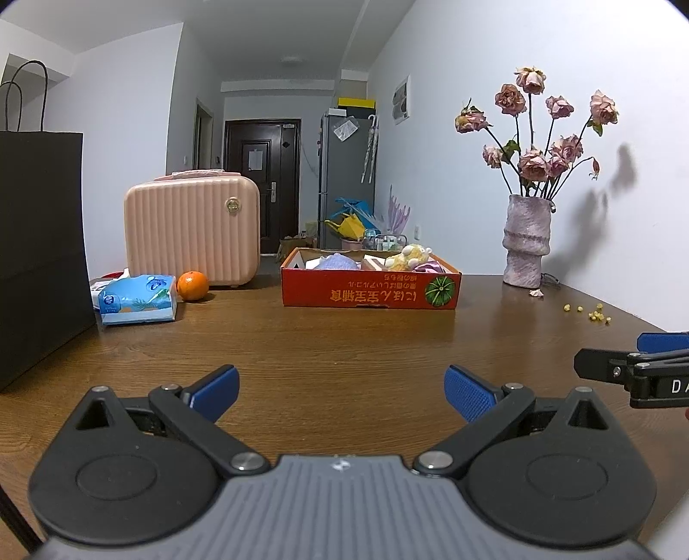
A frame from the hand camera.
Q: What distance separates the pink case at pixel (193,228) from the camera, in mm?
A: Maybe 604 millimetres.
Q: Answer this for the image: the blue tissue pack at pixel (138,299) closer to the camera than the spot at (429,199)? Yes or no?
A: Yes.
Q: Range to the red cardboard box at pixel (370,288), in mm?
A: About 566 millimetres.
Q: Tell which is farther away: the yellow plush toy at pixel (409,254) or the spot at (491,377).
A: The yellow plush toy at pixel (409,254) lies farther out.
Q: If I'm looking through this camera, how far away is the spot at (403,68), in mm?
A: Approximately 2114 millimetres.
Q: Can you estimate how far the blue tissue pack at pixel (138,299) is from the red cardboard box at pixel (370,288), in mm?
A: roughly 396 millimetres
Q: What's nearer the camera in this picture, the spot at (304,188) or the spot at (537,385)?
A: Closer: the spot at (537,385)
